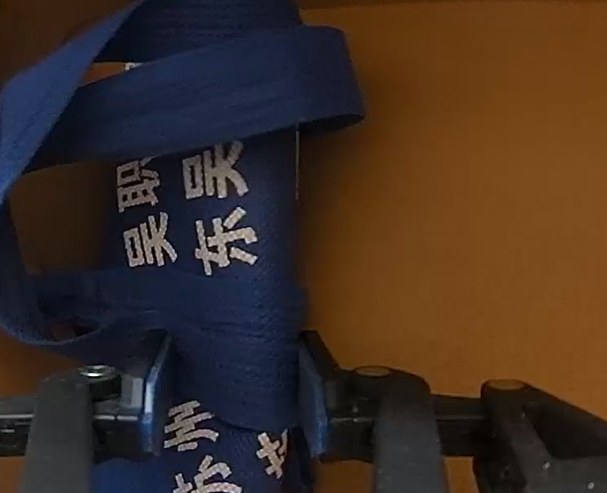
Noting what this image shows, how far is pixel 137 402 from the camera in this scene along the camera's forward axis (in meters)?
0.097

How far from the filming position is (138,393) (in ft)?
0.325

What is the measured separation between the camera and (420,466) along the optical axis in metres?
0.073

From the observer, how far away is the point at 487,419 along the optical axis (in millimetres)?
90

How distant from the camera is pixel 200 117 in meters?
0.139

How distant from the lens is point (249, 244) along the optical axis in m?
0.144

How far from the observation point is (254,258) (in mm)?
144

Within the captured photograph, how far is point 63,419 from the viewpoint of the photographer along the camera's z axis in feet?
0.267

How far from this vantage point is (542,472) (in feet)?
0.218
